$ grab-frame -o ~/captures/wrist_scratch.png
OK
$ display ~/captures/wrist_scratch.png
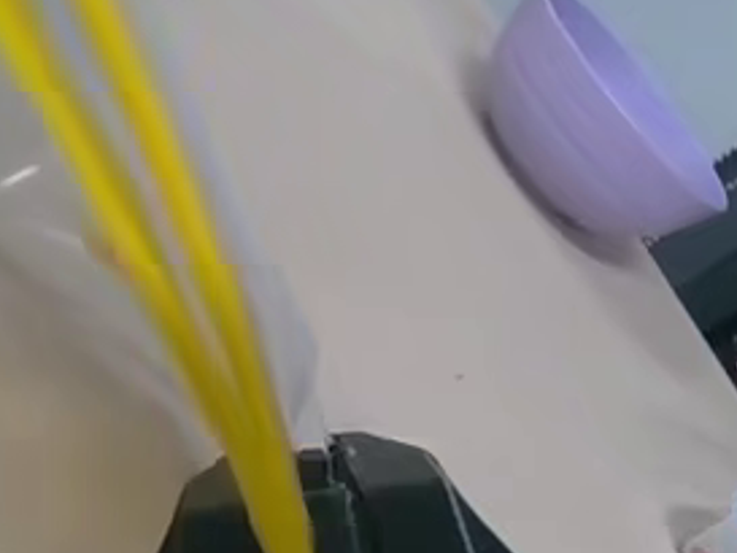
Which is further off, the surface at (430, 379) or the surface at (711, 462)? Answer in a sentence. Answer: The surface at (711, 462) is further.
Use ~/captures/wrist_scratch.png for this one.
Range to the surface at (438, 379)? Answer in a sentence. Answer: I'd estimate 0.288 metres.
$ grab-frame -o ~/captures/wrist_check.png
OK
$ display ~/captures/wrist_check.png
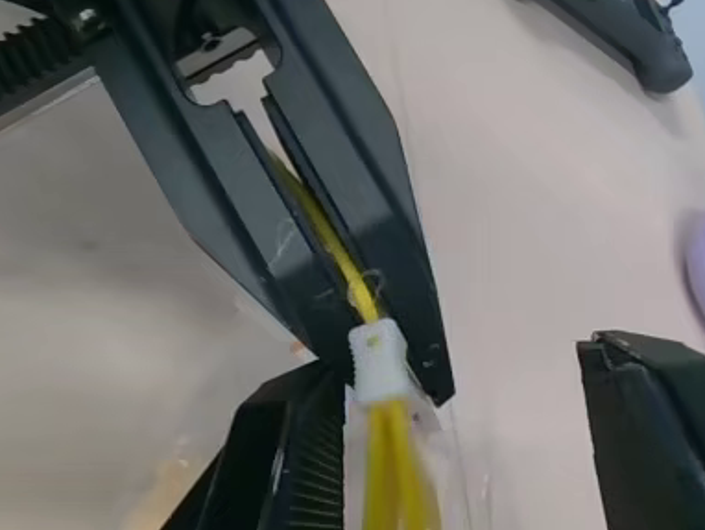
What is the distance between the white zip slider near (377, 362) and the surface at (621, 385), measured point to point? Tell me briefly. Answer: Roughly 0.035 metres in a straight line.
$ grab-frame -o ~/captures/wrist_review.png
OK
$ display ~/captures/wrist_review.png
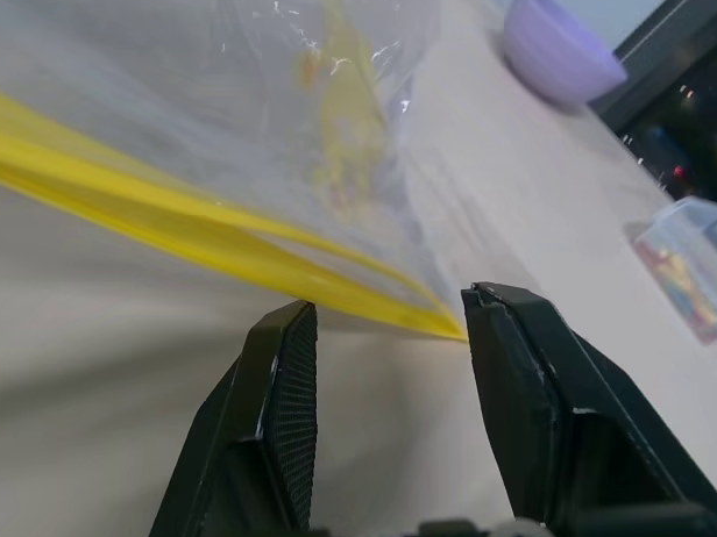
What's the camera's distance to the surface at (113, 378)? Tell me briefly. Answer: 0.095 metres.
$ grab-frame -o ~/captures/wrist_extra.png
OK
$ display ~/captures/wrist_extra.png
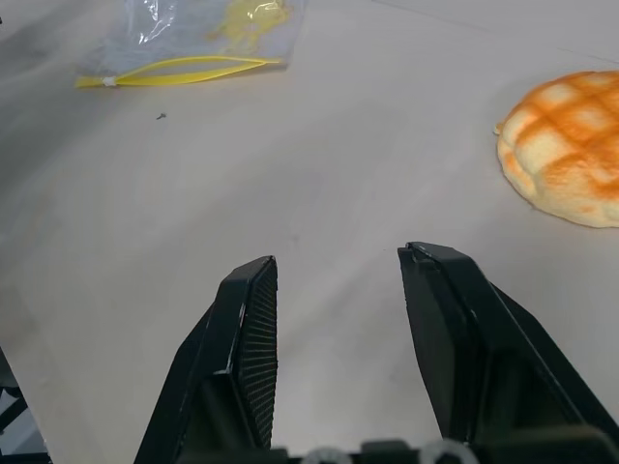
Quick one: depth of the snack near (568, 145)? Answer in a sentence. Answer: That's 0.184 metres.
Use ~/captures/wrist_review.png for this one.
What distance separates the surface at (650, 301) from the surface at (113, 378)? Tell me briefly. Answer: Roughly 0.302 metres in a straight line.
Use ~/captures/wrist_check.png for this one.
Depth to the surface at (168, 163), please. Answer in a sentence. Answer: The surface at (168, 163) sits about 0.110 metres away.
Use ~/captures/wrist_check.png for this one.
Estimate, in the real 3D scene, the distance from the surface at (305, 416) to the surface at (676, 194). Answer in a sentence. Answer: I'd say 0.534 metres.
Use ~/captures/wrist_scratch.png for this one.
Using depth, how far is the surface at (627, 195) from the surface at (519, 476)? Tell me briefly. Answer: About 0.190 metres.
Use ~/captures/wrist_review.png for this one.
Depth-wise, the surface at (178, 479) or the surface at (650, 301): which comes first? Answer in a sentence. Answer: That would be the surface at (178, 479).
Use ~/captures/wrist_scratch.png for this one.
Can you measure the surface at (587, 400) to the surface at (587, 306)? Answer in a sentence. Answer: I'd say 0.072 metres.
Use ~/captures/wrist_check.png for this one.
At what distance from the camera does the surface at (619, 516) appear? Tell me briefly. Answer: Somewhere near 0.077 metres.
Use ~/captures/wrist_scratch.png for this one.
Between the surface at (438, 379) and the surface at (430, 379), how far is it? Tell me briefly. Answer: About 0.005 metres.
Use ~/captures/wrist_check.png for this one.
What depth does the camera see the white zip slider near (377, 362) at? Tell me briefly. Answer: Depth: 0.101 metres.
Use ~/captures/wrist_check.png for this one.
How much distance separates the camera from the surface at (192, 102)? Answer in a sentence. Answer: Its depth is about 0.110 metres.
